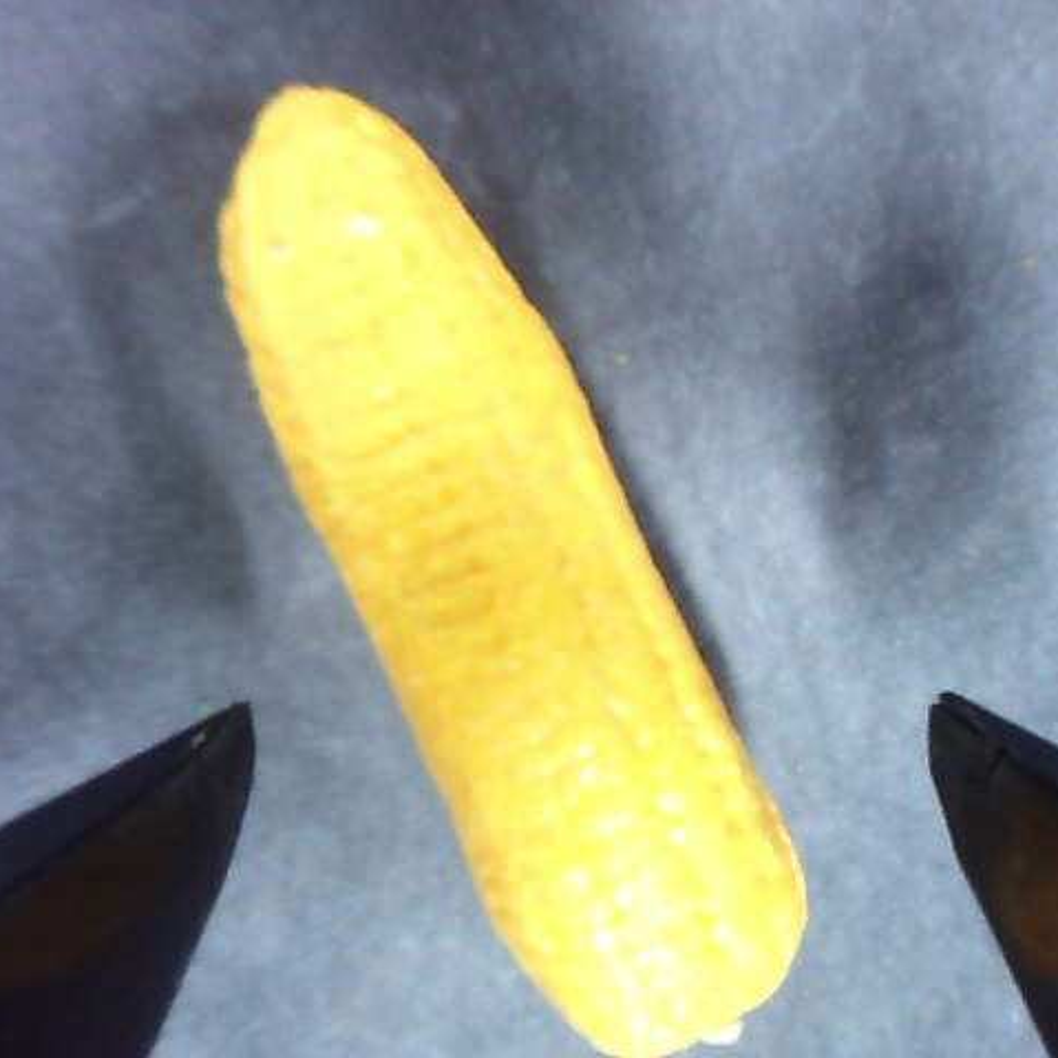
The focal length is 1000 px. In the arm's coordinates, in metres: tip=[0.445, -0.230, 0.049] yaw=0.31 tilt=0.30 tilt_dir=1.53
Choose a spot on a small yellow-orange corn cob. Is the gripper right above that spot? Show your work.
Small yellow-orange corn cob: at (513, 595)
Spot straight below the gripper: (574, 679)
Offset right in the image ~ -0.011 m
Offset up in the image ~ 0.019 m
Image right, in the arm's axes = (cos(yaw), sin(yaw)) = (cos(0.31), sin(0.31)) = (0.952, 0.305)
Image up, in the arm's axes = (-sin(yaw), cos(yaw)) = (-0.305, 0.952)
Move = offset right * image right + offset up * image up = -0.011 * (0.952, 0.305) + 0.019 * (-0.305, 0.952) = (-0.016, 0.015) m
Goal = tip + move = (0.445, -0.230) + (-0.016, 0.015) = (0.429, -0.215) m
Length of the move = sqrt((-0.016)**2 + 0.015**2) = 0.022 m
Lined up (within 0.02 m)? 0.022 >= 0.02, so no
